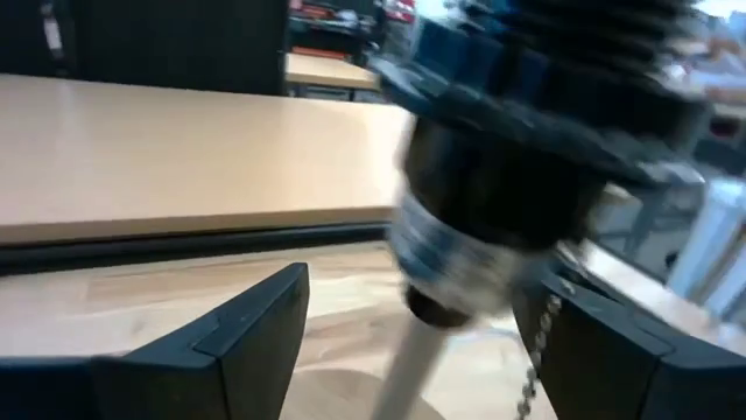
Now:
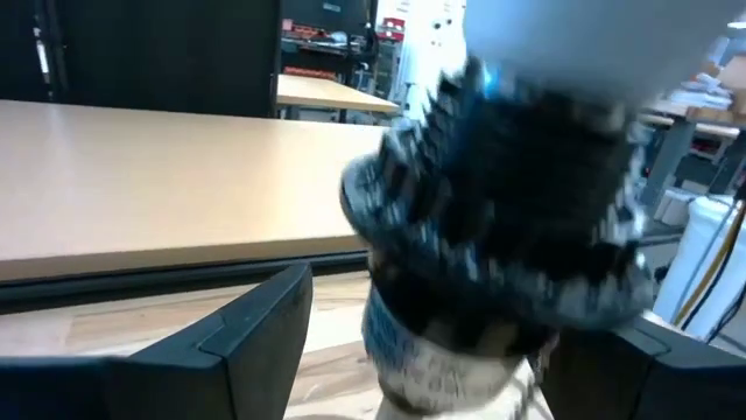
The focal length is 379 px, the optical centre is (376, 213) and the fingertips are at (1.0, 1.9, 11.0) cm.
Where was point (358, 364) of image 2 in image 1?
[369, 328]
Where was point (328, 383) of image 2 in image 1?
[340, 345]
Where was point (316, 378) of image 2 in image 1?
[328, 341]
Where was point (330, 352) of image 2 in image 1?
[341, 317]
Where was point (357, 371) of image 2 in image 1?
[368, 335]
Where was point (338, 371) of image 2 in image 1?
[350, 335]
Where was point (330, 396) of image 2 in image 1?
[342, 357]
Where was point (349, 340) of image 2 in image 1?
[360, 306]
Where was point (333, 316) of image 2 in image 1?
[344, 284]
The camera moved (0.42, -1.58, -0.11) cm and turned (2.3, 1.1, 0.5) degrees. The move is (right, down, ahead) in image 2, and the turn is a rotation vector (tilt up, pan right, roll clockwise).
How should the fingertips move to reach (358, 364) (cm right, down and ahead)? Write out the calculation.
In image 1: (369, 328)
Lens distortion: small
Without the rotation = (369, 328) rotated by (-2.3, -1.1, -0.5) degrees = (363, 345)
Parallax in y = 345 − 364 = -19 px
Pixels from centre = 345 − 213 = 132 px
Depth = (focal length × move down − pixels from centre × move ahead) / parallax = (379 × (-1.58) − 132 × (-0.11)) / (-19) = (-598.82 − (-14.52)) / (-19) = -584.3 / (-19) = 30.8 cm
Right of the camera = (x − centre x) × depth / focal length = (358 − 376) × 30.8 / 379 = -1.5 cm
Down from the camera = (y − centre y) × depth / focal length = (364 − 213) × 30.8 / 379 = 12.3 cm
From the fingertips = (right, down, depth) − fingertips = (-1.5, 12.3, 30.8) − (1.0, 1.9, 11.0) = (-2.5, 10.4, 19.8) cm
Between the fingers? no
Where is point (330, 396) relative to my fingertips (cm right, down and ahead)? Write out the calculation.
In image 1: (342, 357)
Lens distortion: small
Without the rotation = (342, 357) rotated by (-2.3, -1.1, -0.5) degrees = (335, 375)
Parallax in y = 375 − 396 = -21 px
Pixels from centre = 375 − 213 = 162 px
Depth = (focal length × move down − pixels from centre × move ahead) / parallax = (379 × (-1.58) − 162 × (-0.11)) / (-21) = (-598.82 − (-17.82)) / (-21) = -581 / (-21) = 27.7 cm
Right of the camera = (x − centre x) × depth / focal length = (330 − 376) × 27.7 / 379 = -3.4 cm
Down from the camera = (y − centre y) × depth / focal length = (396 − 213) × 27.7 / 379 = 13.4 cm
From the fingertips = (right, down, depth) − fingertips = (-3.4, 13.4, 27.7) − (1.0, 1.9, 11.0) = (-4.4, 11.5, 16.7) cm
Between the fingers? no
